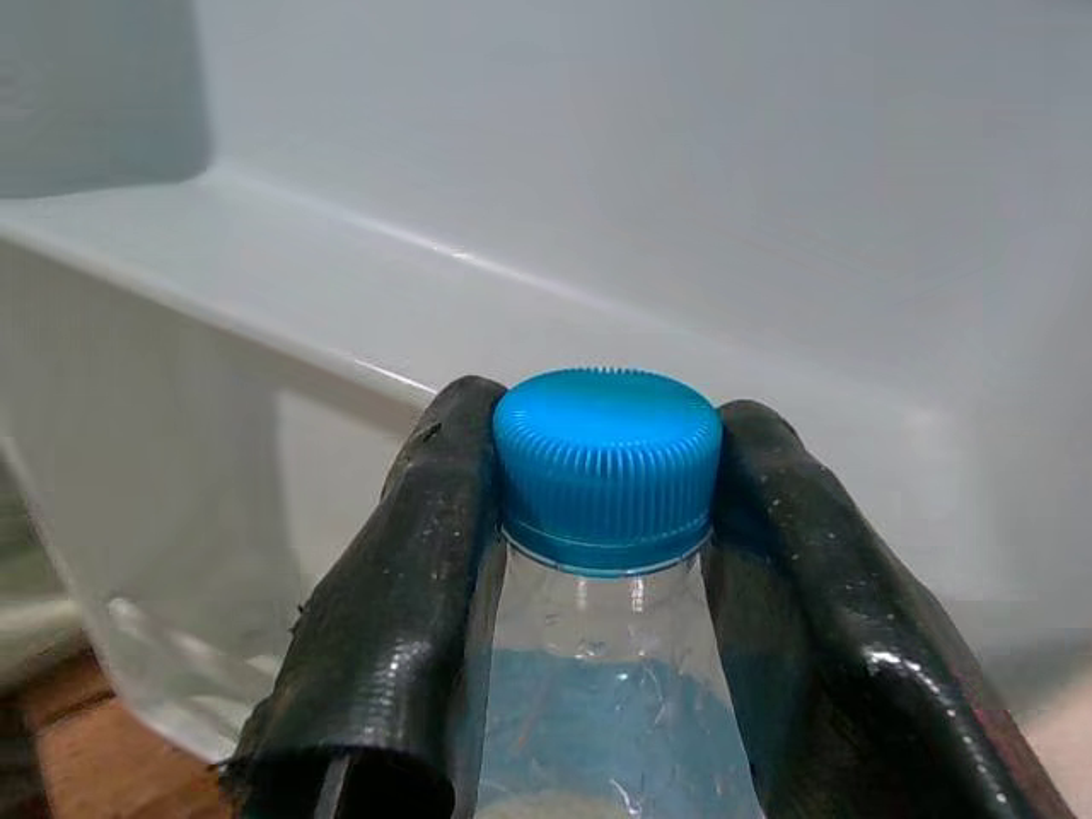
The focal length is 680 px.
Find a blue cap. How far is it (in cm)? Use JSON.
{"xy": [606, 461], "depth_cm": 7.6}
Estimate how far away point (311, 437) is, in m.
0.34
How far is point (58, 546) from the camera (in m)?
0.32
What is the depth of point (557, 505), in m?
0.08
